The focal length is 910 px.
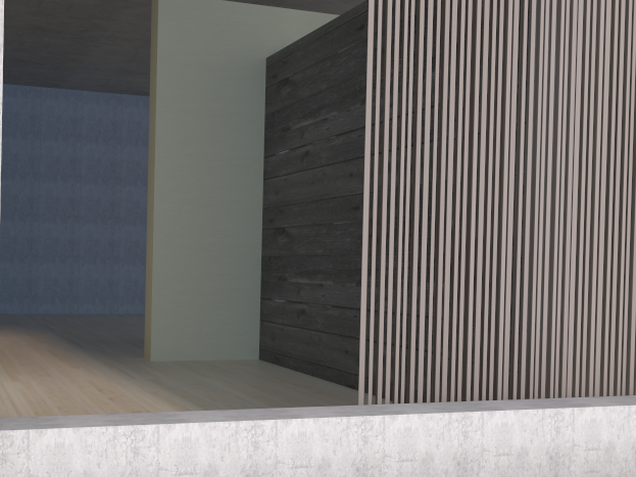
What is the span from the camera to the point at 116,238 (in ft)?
37.0

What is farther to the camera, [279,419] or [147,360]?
[147,360]

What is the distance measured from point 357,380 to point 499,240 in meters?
2.13

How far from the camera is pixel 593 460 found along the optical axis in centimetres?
291

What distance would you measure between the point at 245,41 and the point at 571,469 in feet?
14.2

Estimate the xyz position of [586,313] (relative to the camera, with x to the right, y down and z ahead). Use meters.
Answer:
(0.92, 0.26, 3.16)

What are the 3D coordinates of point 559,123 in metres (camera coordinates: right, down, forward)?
(0.81, -0.39, 3.12)

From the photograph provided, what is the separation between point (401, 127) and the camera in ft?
9.46

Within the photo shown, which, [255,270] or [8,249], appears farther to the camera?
[8,249]

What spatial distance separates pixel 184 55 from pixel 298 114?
0.98 meters

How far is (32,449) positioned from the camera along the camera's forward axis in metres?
2.20

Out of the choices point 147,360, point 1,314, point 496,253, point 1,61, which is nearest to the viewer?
point 1,61

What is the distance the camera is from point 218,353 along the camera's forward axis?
6305 mm

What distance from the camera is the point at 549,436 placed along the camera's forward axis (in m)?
2.84

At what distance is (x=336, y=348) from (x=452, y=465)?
2.58 metres

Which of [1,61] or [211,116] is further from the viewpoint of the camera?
[211,116]

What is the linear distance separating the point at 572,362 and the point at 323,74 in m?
2.94

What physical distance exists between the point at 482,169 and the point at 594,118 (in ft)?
1.66

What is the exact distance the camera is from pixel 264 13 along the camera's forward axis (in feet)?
21.3

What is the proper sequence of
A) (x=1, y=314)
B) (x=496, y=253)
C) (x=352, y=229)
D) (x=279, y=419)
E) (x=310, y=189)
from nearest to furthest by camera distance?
(x=279, y=419) → (x=496, y=253) → (x=352, y=229) → (x=310, y=189) → (x=1, y=314)

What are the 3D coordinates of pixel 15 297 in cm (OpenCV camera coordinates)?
(-366, 71, 1075)

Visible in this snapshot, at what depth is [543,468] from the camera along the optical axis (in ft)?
9.28

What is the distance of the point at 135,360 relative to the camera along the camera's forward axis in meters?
6.14
